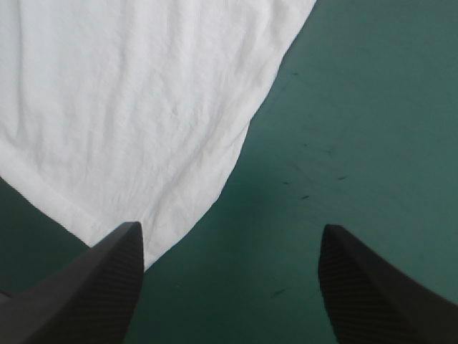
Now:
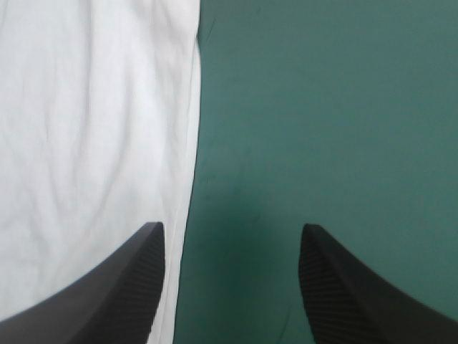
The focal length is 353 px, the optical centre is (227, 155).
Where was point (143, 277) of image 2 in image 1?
on the gripper
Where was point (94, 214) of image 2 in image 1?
[202, 124]
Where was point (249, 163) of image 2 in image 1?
[353, 125]
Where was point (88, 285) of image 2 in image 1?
on the gripper
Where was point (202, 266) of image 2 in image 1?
[280, 201]
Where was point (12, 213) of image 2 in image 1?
[130, 98]
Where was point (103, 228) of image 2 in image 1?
[207, 139]
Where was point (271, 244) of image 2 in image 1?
[347, 203]
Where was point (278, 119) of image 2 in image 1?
[396, 93]
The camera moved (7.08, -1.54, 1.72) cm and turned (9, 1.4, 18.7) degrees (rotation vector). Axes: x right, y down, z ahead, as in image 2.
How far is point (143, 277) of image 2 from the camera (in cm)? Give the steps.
Same point in image 1: it moves with the camera, so can't triangulate
Depth by eye: about 9.7 cm
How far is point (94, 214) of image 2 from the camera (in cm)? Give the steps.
Same point in image 1: (202, 124)
Lens distortion: small
With the camera's turn undone = (202, 124) rotated by (-9, -1.4, -18.7) degrees = (194, 190)
Parallax in x = 194 - 94 = 100 px
Pixels from centre = 194 - 227 = -33 px
Depth = (focal length * move right - pixels from centre * move ahead) / parallax = (353 * 7.08 - (-33) * 1.72) / 100 = (2499.24 - (-56.76)) / 100 = 2556 / 100 = 25.6 cm
